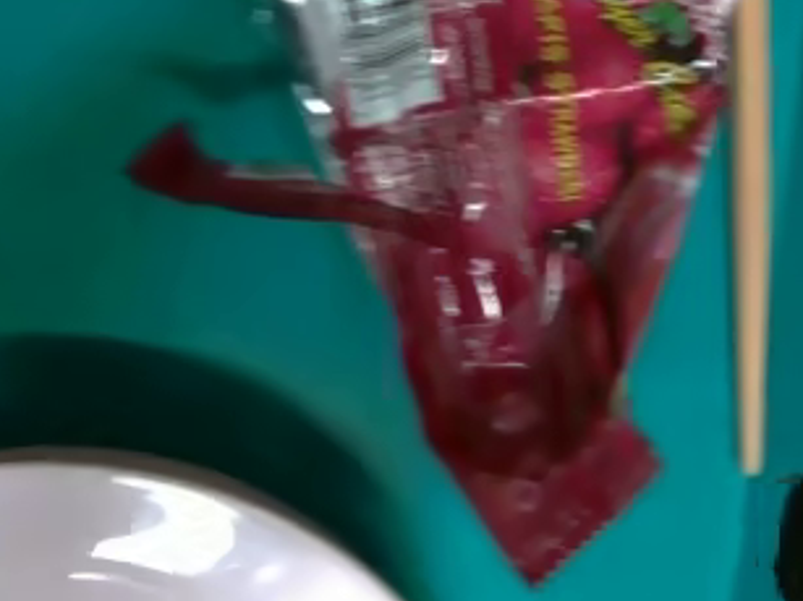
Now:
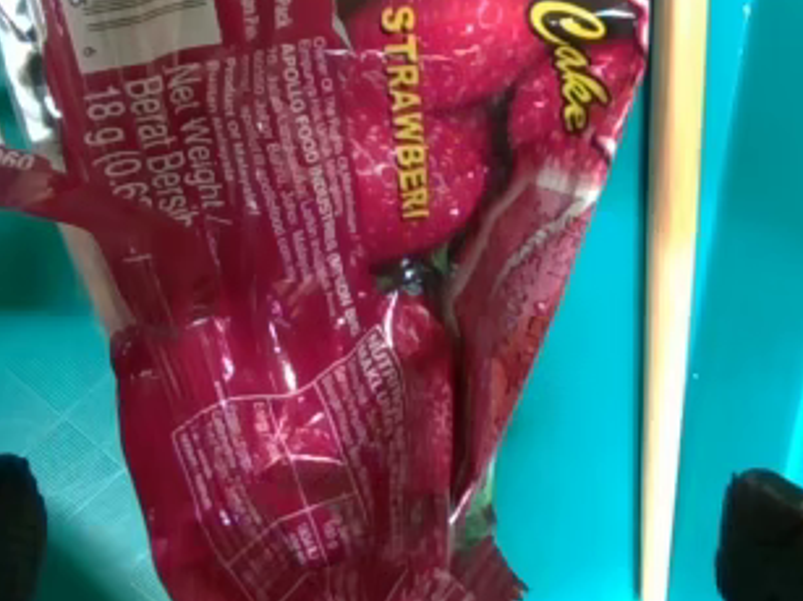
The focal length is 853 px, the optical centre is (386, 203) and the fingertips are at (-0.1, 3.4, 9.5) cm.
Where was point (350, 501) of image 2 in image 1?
[539, 392]
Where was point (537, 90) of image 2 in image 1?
[651, 116]
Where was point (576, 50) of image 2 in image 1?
[676, 91]
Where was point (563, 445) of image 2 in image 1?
[676, 341]
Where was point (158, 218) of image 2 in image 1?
[406, 215]
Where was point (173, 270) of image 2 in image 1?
[417, 248]
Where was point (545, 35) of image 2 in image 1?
[654, 82]
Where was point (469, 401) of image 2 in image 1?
[616, 320]
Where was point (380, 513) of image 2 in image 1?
[559, 399]
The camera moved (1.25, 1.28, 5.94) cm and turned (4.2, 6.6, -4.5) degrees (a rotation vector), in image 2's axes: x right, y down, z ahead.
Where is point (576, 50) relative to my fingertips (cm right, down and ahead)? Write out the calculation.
Match in image 1: (676, 91)
Lens distortion: small
With the camera's turn undone = (676, 91) rotated by (-4.2, -6.6, 4.5) degrees = (574, 175)
Shift in y = 175 − 50 = 125 px
Pixels from centre = 175 − 203 = -28 px
Depth = (focal length × move down − pixels from centre × move ahead) ÷ shift = (853 × 1.28 − (-28) × 5.94) ÷ 125 = (1091.84 − (-166.32)) ÷ 125 = 1258.16 ÷ 125 = 10.1 cm
Right of the camera = (x − centre x) × depth ÷ focal length = (576 − 386) × 10.1 ÷ 853 = 2.2 cm
Down from the camera = (y − centre y) × depth ÷ focal length = (50 − 203) × 10.1 ÷ 853 = -1.8 cm
Offset = (right, down, depth) − fingertips = (2.2, -1.8, 10.1) − (-0.1, 3.4, 9.5) = (2.3, -5.2, 0.6) cm
Between the fingers? no
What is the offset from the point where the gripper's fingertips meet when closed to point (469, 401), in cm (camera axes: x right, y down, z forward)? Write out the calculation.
Match in image 1: (616, 320)
Lens distortion: small
With the camera's turn undone = (616, 320) rotated by (-4.2, -6.6, 4.5) degrees = (504, 395)
Shift in x = 504 − 469 = 35 px
Pixels from centre = 504 − 386 = 118 px
Depth = (focal length × move right − pixels from centre × move ahead) ÷ shift = (853 × 1.25 − 118 × 5.94) ÷ 35 = (1066.25 − 700.92) ÷ 35 = 365.33 ÷ 35 = 10.4 cm
Right of the camera = (x − centre x) × depth ÷ focal length = (469 − 386) × 10.4 ÷ 853 = 1.0 cm
Down from the camera = (y − centre y) × depth ÷ focal length = (401 − 203) × 10.4 ÷ 853 = 2.4 cm
Offset = (right, down, depth) − fingertips = (1.0, 2.4, 10.4) − (-0.1, 3.4, 9.5) = (1.1, -1.0, 0.9) cm
Between the fingers? maybe
